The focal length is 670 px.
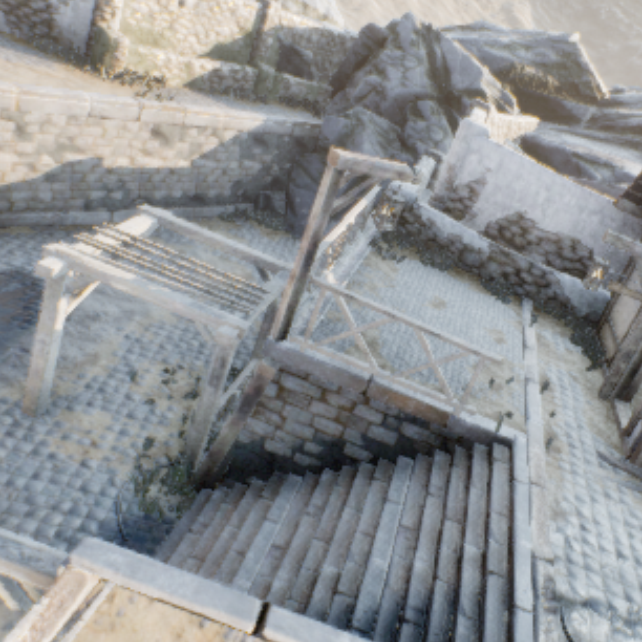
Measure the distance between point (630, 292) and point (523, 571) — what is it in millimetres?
6444

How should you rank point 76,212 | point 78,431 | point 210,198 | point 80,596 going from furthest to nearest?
1. point 210,198
2. point 76,212
3. point 78,431
4. point 80,596

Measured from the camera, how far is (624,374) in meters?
11.9

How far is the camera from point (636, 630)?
7.12 metres

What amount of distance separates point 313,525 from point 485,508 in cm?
253

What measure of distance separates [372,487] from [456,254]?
7648 mm

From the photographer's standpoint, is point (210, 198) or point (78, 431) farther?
point (210, 198)

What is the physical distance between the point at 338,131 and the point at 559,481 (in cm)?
1705

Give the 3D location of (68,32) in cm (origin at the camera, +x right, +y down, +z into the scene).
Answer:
(-686, -821, 2068)

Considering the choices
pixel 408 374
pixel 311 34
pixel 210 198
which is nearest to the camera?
pixel 408 374

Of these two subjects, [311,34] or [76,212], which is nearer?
[76,212]

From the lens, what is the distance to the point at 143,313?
16451 mm

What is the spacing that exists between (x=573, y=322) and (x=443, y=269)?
3272mm

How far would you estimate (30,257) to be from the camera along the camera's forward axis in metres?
17.2

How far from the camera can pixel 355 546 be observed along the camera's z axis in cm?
895

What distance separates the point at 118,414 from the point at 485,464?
6.91 m

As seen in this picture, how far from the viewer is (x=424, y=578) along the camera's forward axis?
8.02 metres

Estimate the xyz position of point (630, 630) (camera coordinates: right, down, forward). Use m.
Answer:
(3.49, 3.49, 7.09)

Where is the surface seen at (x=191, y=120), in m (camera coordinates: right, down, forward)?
(-3.45, -5.75, 20.20)

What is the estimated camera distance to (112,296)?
16.7 metres

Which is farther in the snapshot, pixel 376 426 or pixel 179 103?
pixel 179 103

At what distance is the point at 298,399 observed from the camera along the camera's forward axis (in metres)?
10.7

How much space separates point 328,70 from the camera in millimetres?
28262
